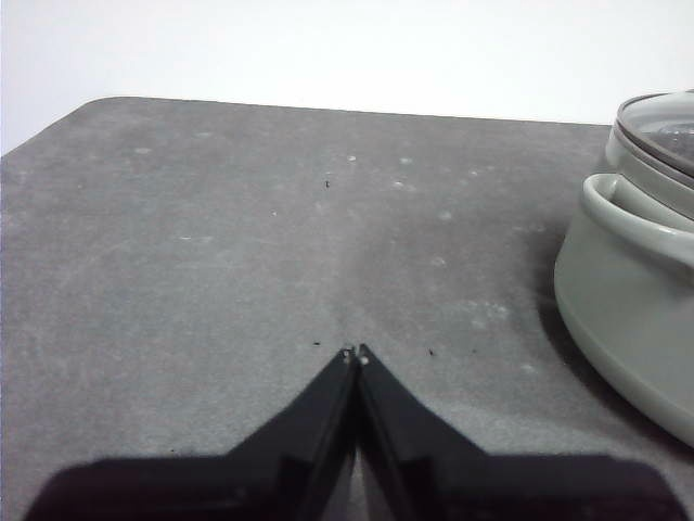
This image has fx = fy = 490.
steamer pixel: x=628, y=294
